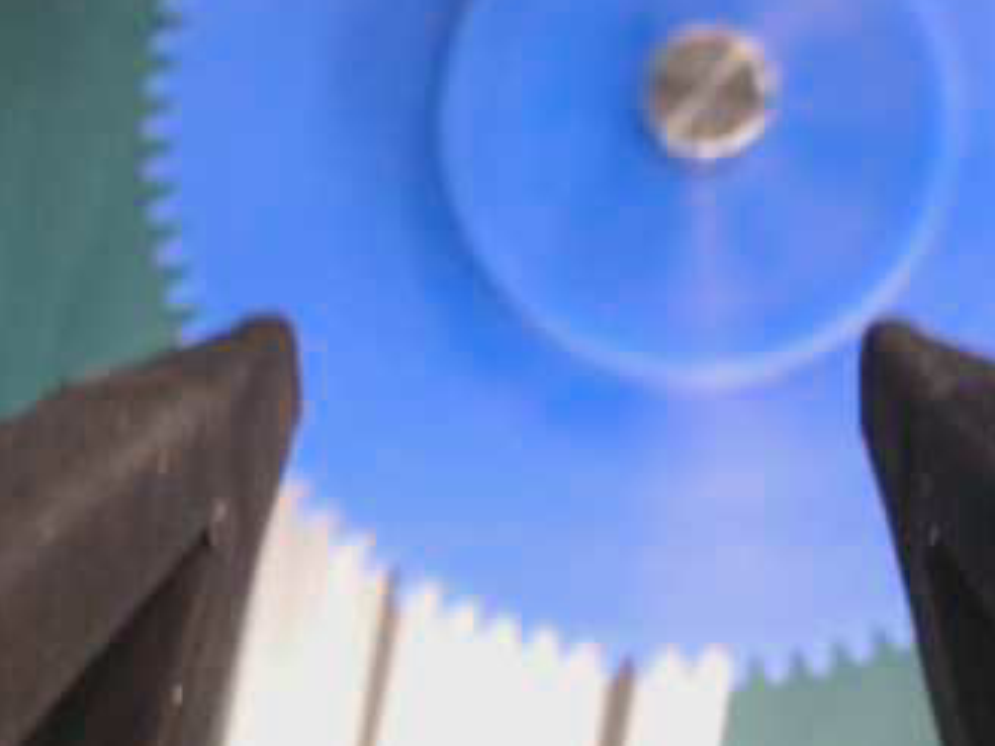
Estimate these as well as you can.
Give me the depth of the shaft at pixel (708, 89). Report lengths in cm. Roughly is fine.

The camera is separated from the shaft at pixel (708, 89) by 20 centimetres.

